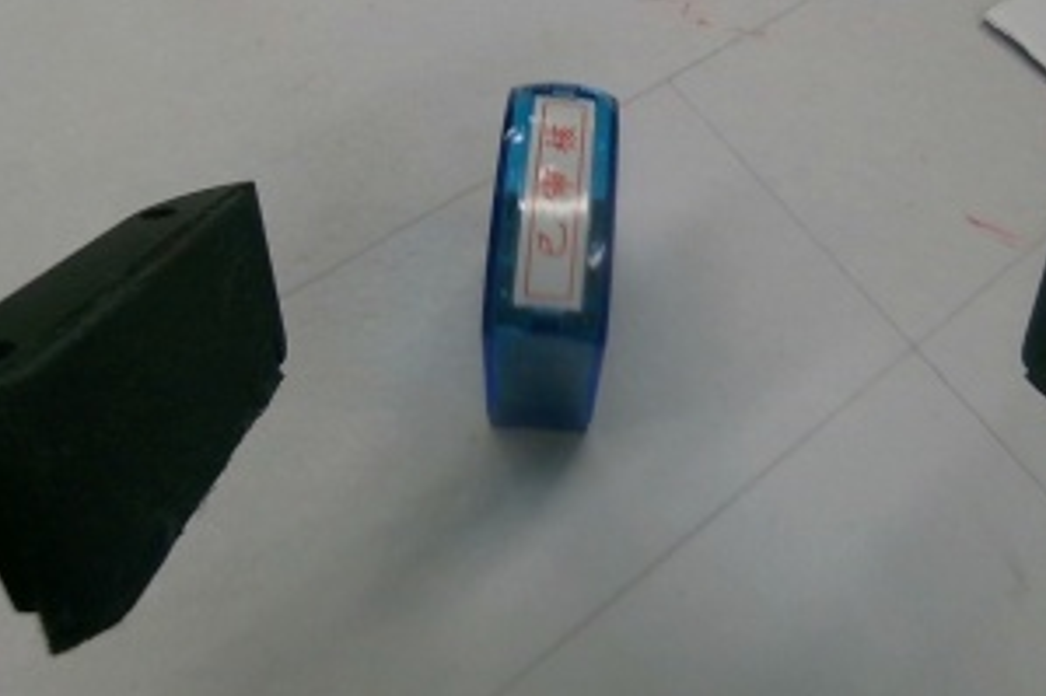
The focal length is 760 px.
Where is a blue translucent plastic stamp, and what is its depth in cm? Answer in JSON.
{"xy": [547, 288], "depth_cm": 11.3}
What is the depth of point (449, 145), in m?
0.188
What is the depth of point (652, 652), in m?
0.143
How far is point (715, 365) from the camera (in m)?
0.169
